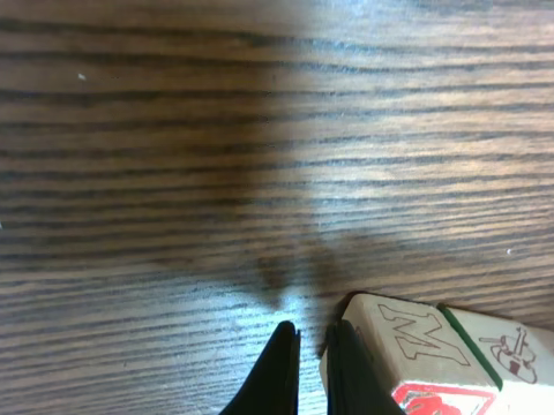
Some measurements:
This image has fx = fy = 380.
> Which sits closer to the camera, the spot at pixel column 260, row 382 or the spot at pixel column 110, row 363, in this frame?
the spot at pixel column 260, row 382
> What's the additional depth of the red block near column 412, row 339 compared with the spot at pixel column 352, row 378?
2.8 centimetres
> So how far away from us is the spot at pixel column 377, row 148 in this picture?
8.8 centimetres
> From this vantage point, how far off is the spot at pixel column 357, row 72?
8.0 centimetres
> is the spot at pixel column 411, row 67 closer than 6 centimetres to the camera
(Y/N)
N
